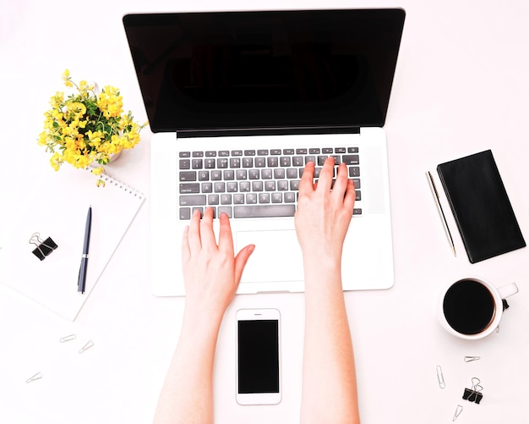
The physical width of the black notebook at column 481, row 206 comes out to 3.4 in.
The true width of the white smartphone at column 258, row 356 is 2.5 in.
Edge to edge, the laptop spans 13.7 in.
